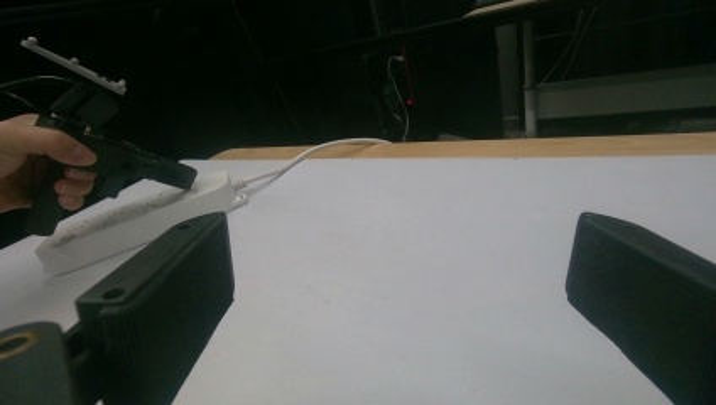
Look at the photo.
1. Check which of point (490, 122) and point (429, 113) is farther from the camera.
Point (429, 113).
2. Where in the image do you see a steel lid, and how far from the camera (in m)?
This image doesn't seem to have a steel lid in it.
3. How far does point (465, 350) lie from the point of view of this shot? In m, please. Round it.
Roughly 0.19 metres.
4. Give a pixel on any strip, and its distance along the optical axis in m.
(134, 221), 0.39 metres
